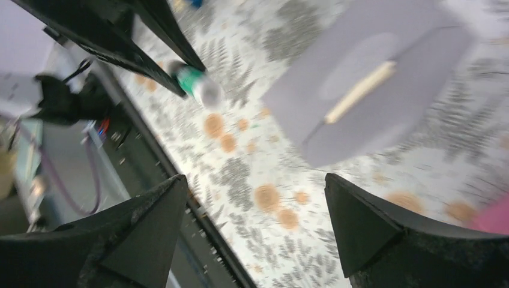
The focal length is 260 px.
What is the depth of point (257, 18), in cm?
38.0
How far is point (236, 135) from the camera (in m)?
0.41
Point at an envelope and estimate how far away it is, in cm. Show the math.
Position in the image: (400, 39)
Endpoints: (322, 33), (417, 123)
Apparent span = √((417 − 322)² + (123 − 33)²) = 131 px
Real span ≈ 15.9 cm
Depth = focal length × real span ÷ apparent span = 260 × 15.9 ÷ 131 = 31.6 cm
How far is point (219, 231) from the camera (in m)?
0.43
